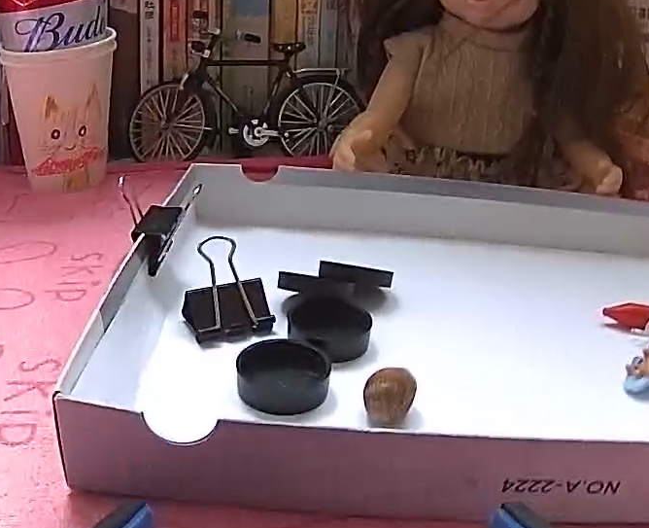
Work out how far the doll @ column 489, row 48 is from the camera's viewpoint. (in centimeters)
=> Approximately 43.1 centimeters.
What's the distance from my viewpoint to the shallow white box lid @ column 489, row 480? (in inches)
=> Approximately 7.8 inches.
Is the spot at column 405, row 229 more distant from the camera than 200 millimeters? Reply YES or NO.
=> YES.
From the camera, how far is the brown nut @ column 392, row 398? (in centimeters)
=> Approximately 24.3 centimeters.
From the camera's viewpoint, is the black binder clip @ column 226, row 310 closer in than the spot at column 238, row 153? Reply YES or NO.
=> YES.
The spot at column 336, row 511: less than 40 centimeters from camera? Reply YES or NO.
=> YES.
